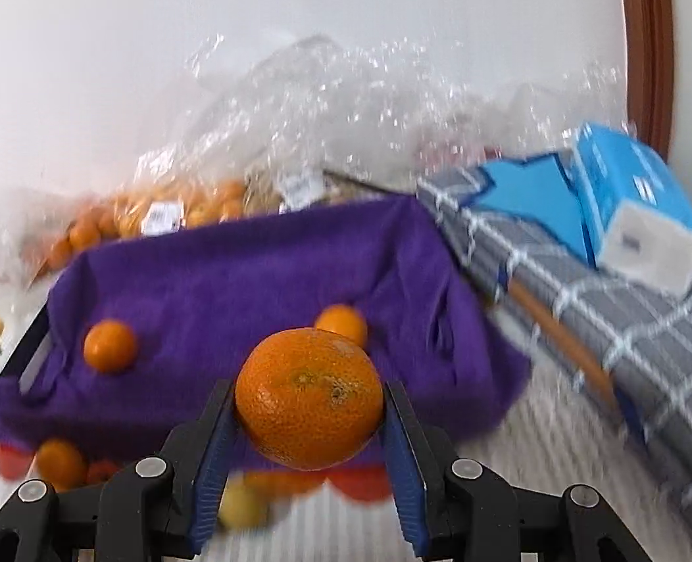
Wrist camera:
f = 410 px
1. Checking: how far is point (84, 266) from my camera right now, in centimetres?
Roughly 33.5 cm.
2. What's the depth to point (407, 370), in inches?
8.9 in.
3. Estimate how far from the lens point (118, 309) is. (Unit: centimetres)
Estimated at 31.4 cm.
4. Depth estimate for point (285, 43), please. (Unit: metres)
Looks like 0.407 m.
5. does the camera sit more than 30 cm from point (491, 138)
Yes.
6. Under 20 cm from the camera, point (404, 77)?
No.
